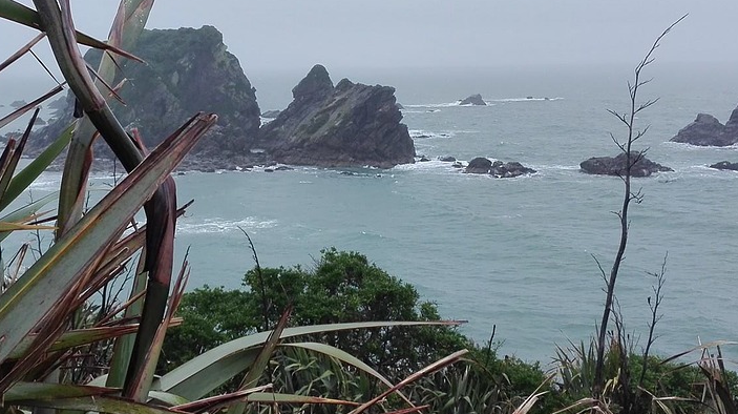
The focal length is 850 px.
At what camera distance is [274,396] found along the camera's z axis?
1228 mm

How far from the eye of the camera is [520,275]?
3300 centimetres

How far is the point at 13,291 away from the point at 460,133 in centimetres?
7121

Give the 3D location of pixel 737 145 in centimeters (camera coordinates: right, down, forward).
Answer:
(2611, -443, 6238)

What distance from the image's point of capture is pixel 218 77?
53.9 metres

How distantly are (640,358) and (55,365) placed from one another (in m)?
8.80

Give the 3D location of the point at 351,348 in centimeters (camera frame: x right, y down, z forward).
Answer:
(-17, 126, 767)

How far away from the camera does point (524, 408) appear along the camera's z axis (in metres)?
1.36

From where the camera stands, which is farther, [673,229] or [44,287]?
[673,229]

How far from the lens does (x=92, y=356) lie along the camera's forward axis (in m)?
1.86

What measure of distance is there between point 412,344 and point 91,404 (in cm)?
749

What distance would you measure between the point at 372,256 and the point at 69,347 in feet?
111

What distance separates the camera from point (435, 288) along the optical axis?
98.6 ft

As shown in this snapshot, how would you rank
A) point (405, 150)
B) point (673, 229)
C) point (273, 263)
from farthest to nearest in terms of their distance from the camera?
point (405, 150), point (673, 229), point (273, 263)

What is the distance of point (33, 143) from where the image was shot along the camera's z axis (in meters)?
38.8

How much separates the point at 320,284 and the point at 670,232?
35278 millimetres

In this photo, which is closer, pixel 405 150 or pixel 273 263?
pixel 273 263

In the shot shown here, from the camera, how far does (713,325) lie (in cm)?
2679

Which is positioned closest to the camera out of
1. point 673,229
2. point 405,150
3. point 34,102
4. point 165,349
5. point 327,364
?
point 34,102

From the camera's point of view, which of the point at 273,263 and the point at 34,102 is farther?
the point at 273,263

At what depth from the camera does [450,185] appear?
1928 inches

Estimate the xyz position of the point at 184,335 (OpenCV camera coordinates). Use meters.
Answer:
(-1.72, 1.19, 7.83)

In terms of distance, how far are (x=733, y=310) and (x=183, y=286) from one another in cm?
3014
